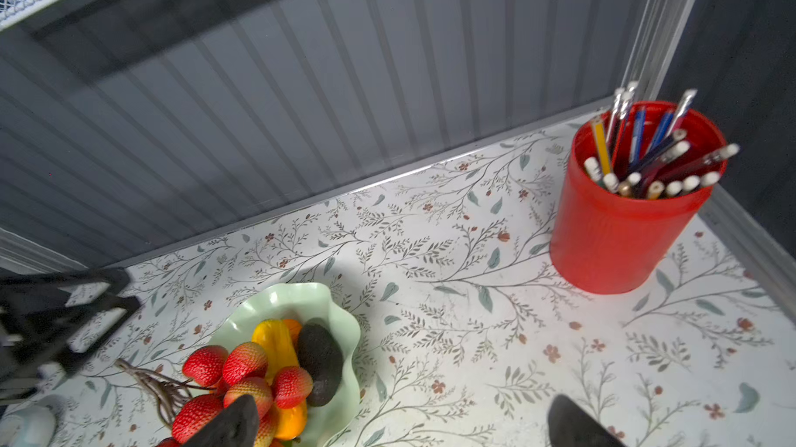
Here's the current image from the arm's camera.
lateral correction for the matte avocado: left: 95 millimetres
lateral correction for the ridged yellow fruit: left: 146 millimetres
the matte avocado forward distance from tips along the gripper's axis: 184 millimetres
